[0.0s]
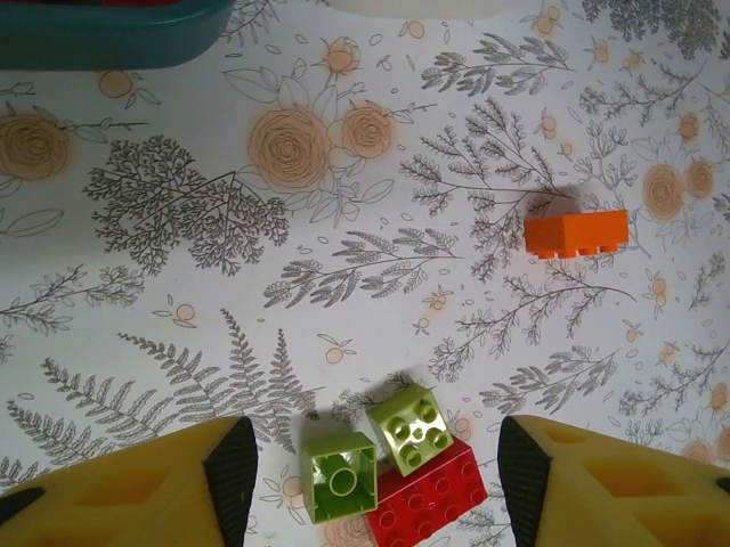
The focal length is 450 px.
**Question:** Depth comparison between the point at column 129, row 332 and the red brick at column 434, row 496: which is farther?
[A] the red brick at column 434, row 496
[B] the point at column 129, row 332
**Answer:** [A]

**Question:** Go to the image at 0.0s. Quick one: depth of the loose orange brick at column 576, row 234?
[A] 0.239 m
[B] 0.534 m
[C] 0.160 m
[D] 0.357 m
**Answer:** [A]

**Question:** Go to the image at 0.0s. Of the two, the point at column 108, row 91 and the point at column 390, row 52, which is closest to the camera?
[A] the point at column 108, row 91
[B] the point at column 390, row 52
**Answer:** [A]

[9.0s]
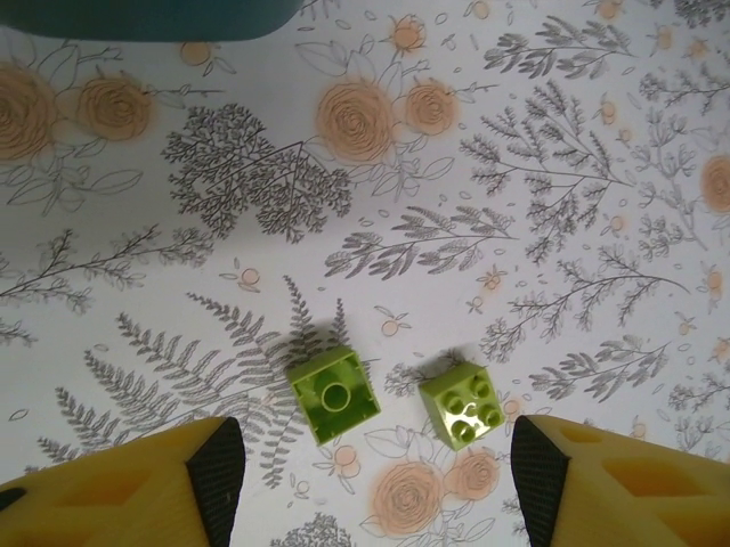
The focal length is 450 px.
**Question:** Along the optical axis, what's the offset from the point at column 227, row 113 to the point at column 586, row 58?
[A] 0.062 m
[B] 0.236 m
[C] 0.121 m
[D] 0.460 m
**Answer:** [A]

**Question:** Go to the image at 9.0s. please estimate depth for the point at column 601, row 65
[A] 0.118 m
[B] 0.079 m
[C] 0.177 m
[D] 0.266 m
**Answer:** [D]

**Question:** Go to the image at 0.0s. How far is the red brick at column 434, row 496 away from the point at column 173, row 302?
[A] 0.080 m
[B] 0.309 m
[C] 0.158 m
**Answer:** [C]

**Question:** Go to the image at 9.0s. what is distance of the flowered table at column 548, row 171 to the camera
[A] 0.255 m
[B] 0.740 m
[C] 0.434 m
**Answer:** [A]

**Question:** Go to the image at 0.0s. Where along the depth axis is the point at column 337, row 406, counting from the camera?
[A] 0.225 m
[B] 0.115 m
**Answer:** [A]

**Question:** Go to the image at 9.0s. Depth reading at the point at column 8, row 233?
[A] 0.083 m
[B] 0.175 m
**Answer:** [B]

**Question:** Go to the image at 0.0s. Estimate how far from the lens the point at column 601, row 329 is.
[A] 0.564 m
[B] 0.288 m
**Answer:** [B]

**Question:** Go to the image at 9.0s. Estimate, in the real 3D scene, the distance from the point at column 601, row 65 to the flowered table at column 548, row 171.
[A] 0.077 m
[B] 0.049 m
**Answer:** [A]

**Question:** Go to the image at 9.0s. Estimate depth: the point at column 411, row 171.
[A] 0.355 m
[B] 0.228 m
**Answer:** [B]

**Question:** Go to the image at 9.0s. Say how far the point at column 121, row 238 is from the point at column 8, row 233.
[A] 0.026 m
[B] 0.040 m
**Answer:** [B]

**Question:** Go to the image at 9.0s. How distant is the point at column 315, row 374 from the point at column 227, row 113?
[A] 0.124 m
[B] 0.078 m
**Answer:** [A]

